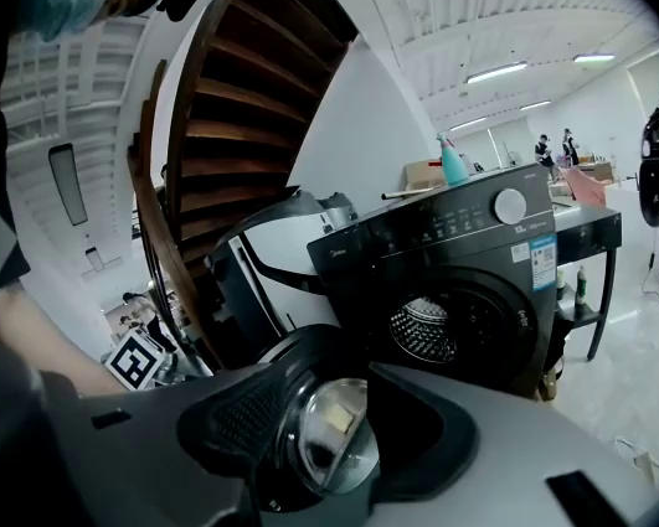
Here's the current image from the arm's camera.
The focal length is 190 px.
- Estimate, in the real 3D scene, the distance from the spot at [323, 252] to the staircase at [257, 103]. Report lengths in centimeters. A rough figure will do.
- 140 cm
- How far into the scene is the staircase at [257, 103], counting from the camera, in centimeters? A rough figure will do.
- 110 cm
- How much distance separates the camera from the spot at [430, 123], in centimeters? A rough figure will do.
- 188 cm
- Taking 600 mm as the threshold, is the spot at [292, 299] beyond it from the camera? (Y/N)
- Y
